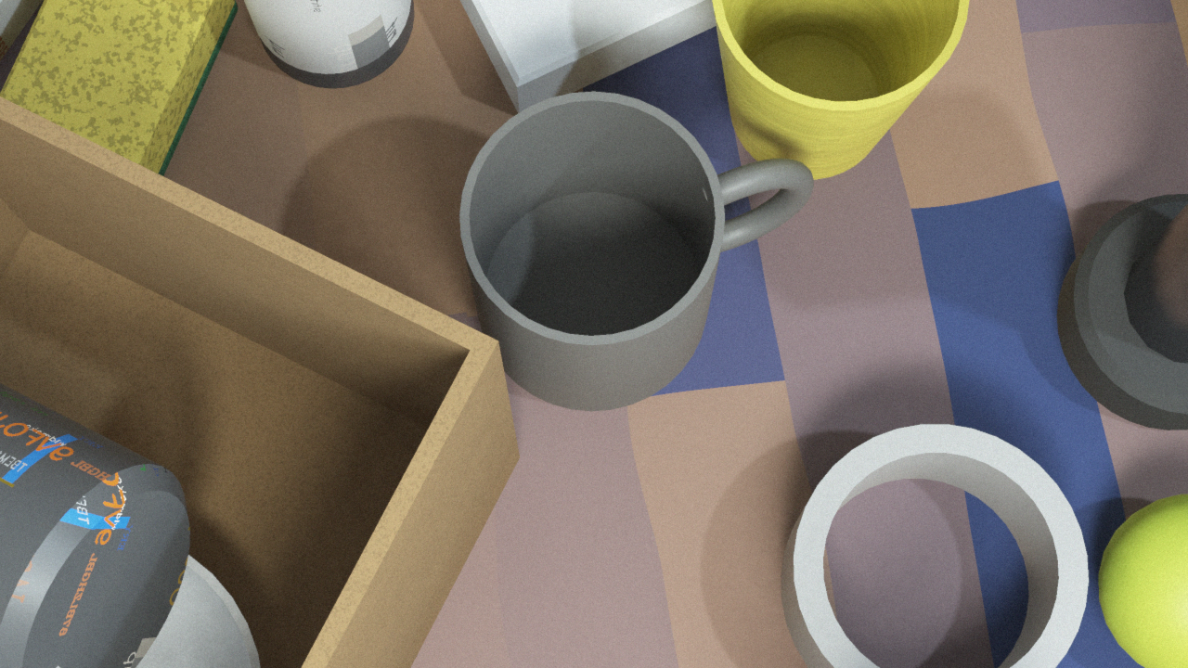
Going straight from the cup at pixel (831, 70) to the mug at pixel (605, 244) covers 4.2 inches.
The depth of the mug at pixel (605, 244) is 29.5 inches.
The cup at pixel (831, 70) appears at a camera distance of 30.1 inches.
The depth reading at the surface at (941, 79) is 30.3 inches.
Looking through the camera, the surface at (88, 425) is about 28.9 inches away.
